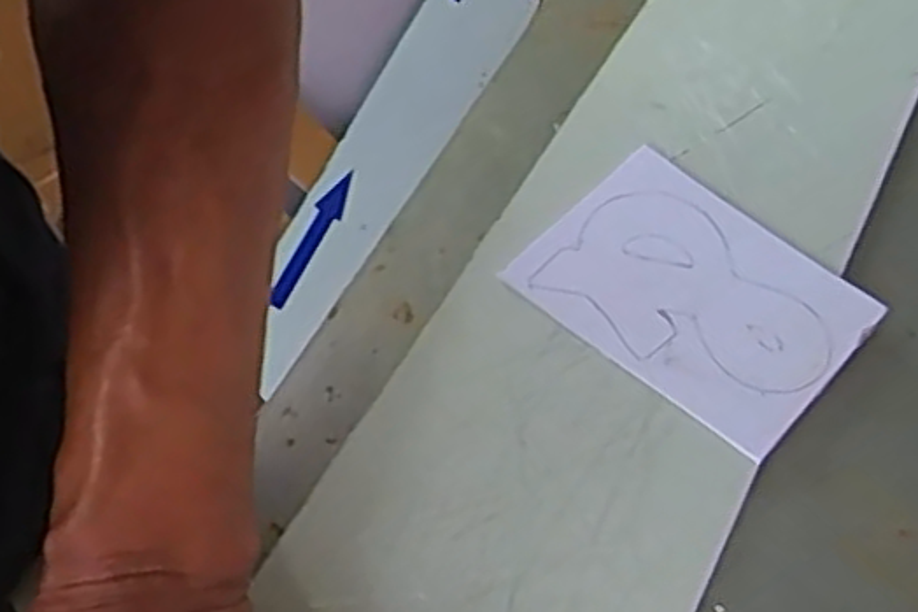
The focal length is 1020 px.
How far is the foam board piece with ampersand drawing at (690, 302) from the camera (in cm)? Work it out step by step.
Edge pixels: (573, 207), (827, 385)
Actual size ≈ 12.4 cm
Apparent size = sqrt((827 - 573)^2 + (385 - 207)^2) = 310 px
Distance from the camera = focal length * actual size / apparent size = 1020 * 12.4 / 310 = 40.8 cm
